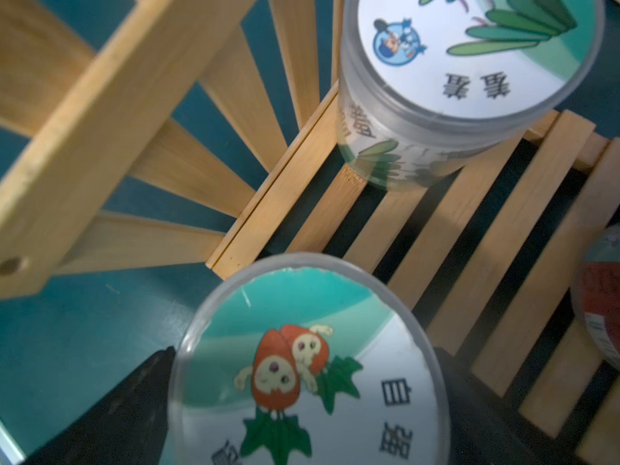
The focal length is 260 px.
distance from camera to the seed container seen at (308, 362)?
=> roughly 7.5 cm
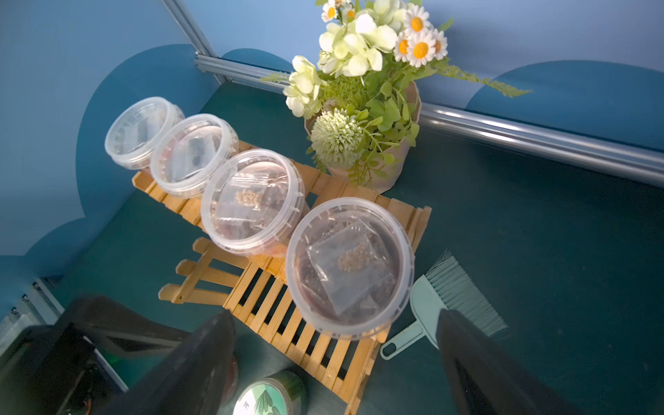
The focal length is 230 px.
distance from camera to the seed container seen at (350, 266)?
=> roughly 12.7 cm
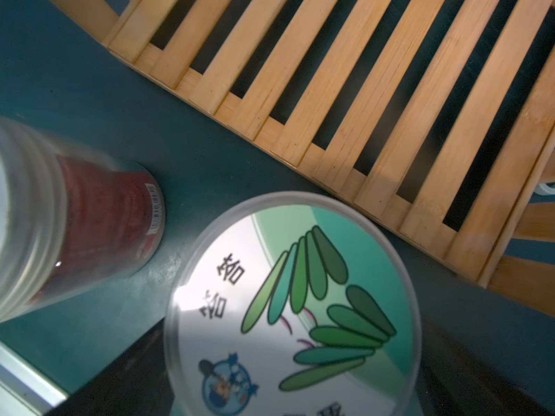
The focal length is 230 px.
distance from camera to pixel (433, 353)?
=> roughly 7.6 cm
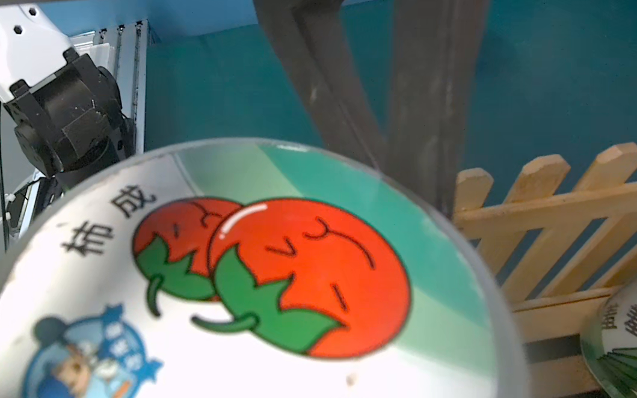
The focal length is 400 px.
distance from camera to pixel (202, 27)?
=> roughly 64.6 cm
